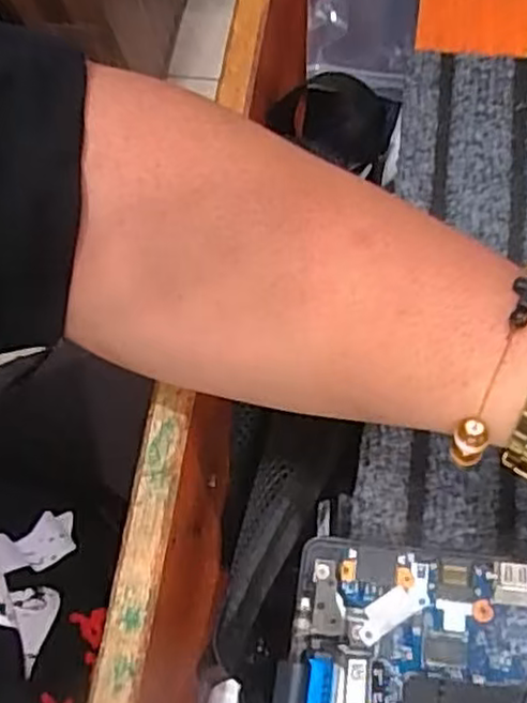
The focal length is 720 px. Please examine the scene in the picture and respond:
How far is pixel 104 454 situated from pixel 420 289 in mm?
360

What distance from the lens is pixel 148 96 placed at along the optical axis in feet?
0.869

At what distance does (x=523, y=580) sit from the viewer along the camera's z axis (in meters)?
0.246

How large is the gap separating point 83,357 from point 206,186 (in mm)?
309

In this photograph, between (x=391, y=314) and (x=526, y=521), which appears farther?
(x=526, y=521)

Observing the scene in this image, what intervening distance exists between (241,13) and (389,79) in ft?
0.348

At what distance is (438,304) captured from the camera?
21.5 centimetres

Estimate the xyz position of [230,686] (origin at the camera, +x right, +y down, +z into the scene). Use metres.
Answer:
(-0.013, 0.152, 0.339)

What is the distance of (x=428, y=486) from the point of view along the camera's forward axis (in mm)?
277

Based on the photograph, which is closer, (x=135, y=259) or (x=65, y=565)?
(x=135, y=259)

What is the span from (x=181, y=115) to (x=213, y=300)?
0.230 feet

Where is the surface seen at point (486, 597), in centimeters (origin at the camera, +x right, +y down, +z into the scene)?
(7.8, 8.6, 24.7)

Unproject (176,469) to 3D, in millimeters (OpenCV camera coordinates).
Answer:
(-34, 47, 298)

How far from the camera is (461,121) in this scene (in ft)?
1.075

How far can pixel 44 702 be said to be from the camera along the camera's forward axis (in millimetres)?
324

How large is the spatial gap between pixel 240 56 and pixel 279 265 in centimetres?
18.0

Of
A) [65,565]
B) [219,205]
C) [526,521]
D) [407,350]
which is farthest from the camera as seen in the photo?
[65,565]

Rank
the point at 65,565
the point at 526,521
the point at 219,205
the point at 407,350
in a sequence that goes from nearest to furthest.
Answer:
1. the point at 407,350
2. the point at 219,205
3. the point at 526,521
4. the point at 65,565

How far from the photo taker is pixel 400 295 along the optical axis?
0.717 feet

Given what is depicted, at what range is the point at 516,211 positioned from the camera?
31.0 centimetres

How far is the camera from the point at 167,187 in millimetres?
245

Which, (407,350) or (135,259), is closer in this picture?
(407,350)

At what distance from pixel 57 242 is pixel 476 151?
0.623 ft
